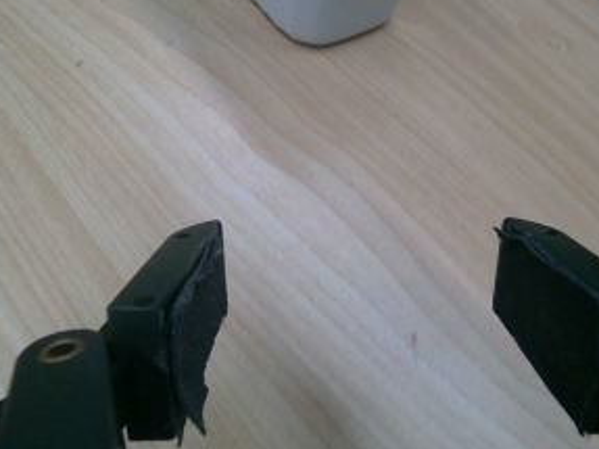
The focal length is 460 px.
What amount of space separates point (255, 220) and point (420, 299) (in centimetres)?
7.0

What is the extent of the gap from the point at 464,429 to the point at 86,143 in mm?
174

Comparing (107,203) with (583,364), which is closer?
(583,364)

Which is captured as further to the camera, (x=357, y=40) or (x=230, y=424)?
(x=357, y=40)

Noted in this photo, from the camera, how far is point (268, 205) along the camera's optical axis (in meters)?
0.179

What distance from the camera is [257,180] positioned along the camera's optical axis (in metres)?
0.183

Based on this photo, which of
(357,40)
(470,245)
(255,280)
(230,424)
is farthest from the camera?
(357,40)

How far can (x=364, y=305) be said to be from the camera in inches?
6.61

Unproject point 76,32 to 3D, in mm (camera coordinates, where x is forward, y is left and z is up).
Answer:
(202, 97, 84)

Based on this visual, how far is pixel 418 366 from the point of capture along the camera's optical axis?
162 millimetres

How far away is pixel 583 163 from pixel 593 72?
0.073 m

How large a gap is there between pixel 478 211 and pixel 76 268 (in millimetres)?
160

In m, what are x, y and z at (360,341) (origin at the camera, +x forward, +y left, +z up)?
(0.162, -0.022, -0.042)

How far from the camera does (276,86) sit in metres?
0.206

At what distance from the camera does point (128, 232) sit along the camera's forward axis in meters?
0.166

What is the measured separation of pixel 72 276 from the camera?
0.156 m

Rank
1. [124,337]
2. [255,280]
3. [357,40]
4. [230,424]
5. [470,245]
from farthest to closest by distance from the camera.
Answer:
[357,40]
[470,245]
[255,280]
[230,424]
[124,337]

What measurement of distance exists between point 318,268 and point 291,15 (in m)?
0.119

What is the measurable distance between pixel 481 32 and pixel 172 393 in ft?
0.835

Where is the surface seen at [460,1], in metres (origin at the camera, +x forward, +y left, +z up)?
(0.258, -0.094, 0.131)

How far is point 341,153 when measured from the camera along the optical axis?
0.195 meters

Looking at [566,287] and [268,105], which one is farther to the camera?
[268,105]

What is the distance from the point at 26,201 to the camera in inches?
6.48
